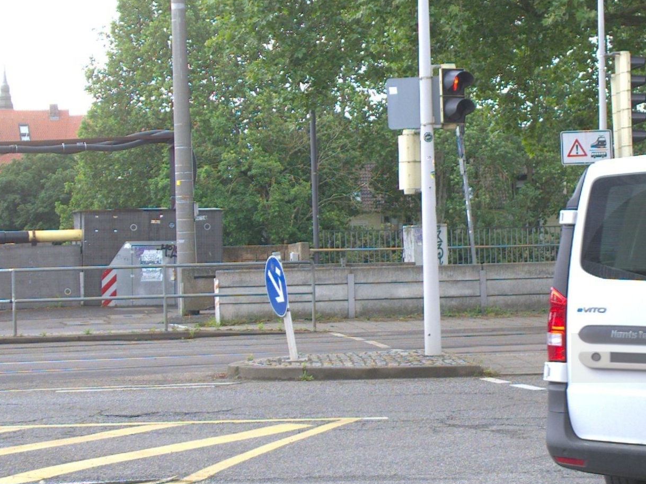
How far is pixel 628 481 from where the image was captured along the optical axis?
27.1ft

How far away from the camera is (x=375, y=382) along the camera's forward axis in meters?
16.8

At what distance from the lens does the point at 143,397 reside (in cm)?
1601

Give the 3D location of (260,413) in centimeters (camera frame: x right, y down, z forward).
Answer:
(-49, 135, 1441)

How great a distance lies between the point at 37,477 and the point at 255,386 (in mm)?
5702

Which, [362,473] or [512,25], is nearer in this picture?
[362,473]

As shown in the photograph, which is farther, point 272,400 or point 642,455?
point 272,400

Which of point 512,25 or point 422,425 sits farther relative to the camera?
point 512,25

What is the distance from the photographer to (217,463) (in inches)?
457

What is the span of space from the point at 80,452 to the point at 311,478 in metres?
1.95

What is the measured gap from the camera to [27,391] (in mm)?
16843

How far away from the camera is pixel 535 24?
1474 inches

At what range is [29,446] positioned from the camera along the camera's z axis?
12543mm

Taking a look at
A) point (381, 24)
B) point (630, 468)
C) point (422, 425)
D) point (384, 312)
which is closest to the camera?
point (630, 468)

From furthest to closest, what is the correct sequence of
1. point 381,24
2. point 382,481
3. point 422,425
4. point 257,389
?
point 381,24 → point 257,389 → point 422,425 → point 382,481

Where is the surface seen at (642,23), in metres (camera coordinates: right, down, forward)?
(6.31, -4.30, 36.16)

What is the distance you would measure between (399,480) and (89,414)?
4221 mm

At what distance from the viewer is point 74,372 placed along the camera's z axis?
18.7 m

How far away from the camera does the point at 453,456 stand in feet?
39.0

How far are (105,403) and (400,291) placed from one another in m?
13.0

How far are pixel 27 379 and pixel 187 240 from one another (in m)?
16.9

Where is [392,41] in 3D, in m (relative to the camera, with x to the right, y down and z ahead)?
(1.31, -3.79, 34.60)

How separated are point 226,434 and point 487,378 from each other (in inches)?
175
